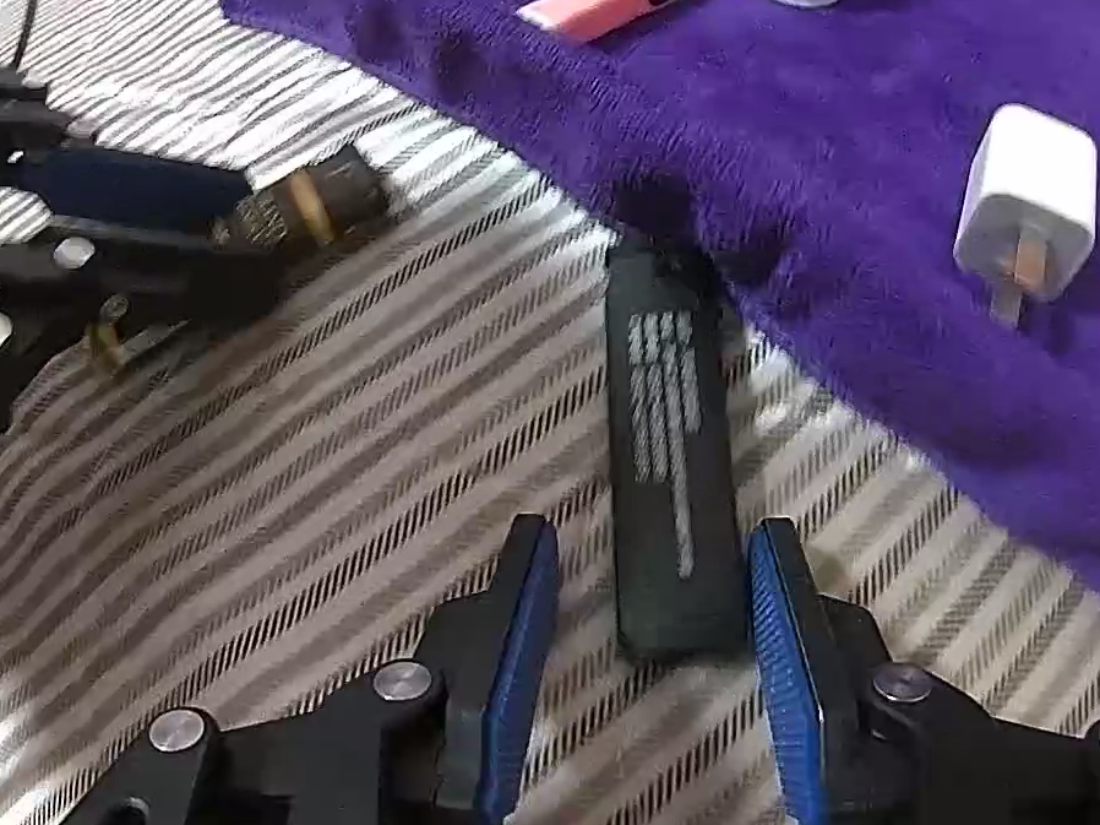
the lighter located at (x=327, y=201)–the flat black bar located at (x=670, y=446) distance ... 9.3 cm
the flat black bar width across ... 2.1 cm
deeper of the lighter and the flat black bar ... the lighter
